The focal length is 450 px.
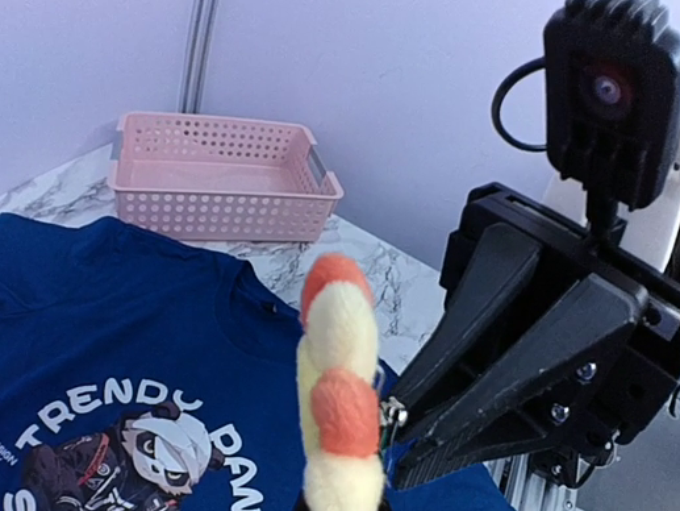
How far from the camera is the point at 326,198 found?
1.842ft

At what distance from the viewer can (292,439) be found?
15.22 inches

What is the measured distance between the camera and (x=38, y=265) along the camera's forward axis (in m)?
0.431

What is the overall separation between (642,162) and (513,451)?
95 mm

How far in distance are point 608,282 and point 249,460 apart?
0.338 meters

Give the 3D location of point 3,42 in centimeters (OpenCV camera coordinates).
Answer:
(-40.6, -26.0, 39.4)

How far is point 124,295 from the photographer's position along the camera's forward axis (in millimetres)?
446

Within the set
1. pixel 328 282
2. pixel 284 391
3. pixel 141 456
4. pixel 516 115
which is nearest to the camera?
pixel 328 282

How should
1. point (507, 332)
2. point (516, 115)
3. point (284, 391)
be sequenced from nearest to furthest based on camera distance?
1. point (507, 332)
2. point (284, 391)
3. point (516, 115)

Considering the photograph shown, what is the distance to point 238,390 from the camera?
0.409 m

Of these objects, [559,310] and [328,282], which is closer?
[328,282]

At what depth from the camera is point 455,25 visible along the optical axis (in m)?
0.550

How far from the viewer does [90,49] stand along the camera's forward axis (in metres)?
0.526

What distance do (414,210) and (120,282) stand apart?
459 mm

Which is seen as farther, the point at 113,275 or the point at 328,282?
the point at 113,275

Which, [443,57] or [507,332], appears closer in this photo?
[507,332]

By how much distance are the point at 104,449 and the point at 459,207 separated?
0.579 m

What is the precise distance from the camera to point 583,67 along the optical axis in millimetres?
91

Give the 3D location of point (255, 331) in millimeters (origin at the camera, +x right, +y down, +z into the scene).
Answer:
(-90, 80, 467)

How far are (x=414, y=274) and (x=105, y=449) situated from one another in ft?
1.505

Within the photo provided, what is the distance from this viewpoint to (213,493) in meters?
0.327

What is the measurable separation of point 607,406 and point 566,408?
0.025 m

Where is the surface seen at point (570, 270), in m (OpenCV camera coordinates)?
(0.071, 0.004, 0.126)
